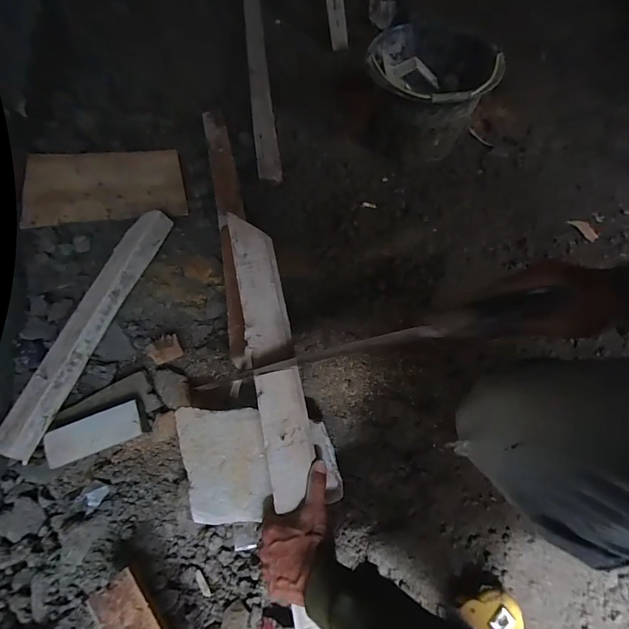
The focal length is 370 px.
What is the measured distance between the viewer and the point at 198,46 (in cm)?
126.0

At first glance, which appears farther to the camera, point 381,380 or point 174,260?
point 174,260

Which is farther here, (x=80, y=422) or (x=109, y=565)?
(x=80, y=422)

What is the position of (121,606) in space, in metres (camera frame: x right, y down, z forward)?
(-0.228, 0.344, 0.434)

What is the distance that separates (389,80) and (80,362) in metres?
0.772

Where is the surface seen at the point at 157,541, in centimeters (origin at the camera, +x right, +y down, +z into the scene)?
(-22.6, 32.8, 53.1)

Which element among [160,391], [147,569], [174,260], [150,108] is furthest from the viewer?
[150,108]

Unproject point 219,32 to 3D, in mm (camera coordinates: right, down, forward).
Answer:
(-336, -998, 1304)

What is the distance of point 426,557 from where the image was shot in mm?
505

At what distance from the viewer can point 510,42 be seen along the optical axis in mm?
1345

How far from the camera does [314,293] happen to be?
0.706 m

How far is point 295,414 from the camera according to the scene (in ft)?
1.586

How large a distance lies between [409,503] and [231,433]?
0.905ft

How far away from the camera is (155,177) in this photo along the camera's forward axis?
2.667 ft

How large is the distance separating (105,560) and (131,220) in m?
0.597

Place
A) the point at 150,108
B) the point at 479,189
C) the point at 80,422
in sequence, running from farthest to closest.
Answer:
the point at 150,108 → the point at 479,189 → the point at 80,422

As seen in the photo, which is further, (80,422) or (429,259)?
(429,259)

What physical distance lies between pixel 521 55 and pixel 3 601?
1.948 metres

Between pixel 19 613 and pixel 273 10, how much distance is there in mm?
1583

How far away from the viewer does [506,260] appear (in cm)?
75.2

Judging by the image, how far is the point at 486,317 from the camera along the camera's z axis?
37.9 centimetres

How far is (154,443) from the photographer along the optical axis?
605mm

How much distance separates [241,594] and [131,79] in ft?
4.274
